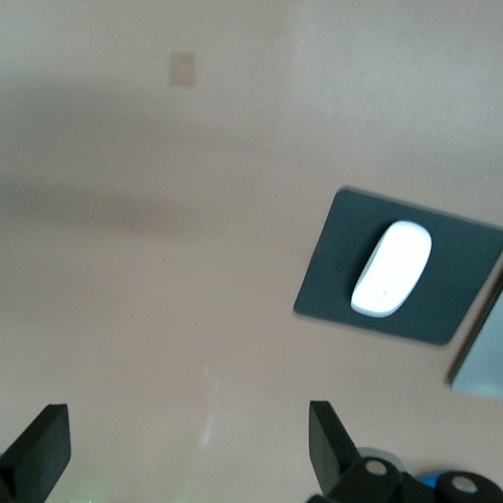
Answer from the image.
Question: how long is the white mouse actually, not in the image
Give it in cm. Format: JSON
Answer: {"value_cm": 11.9}

